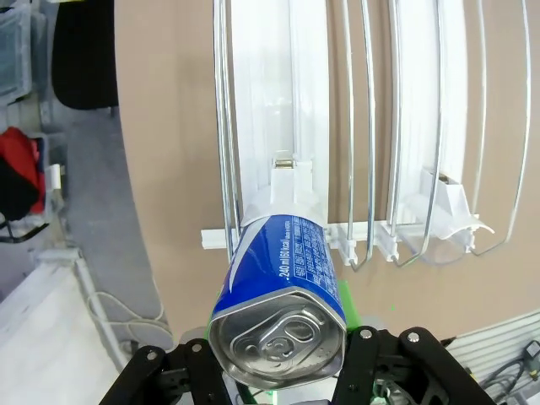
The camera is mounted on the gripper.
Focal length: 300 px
The camera is separated from the dispenser @ (287, 127) by 8.2 inches.
The spot at pixel (281, 81) lies at a distance from the blue can @ (283, 278) of about 5.7 inches.
Judging by eye, the spot at pixel (281, 81) is 7.7 inches from the camera.
As the crow flies, the dispenser @ (287, 127) to the spot at pixel (182, 316) is 7.9 inches.
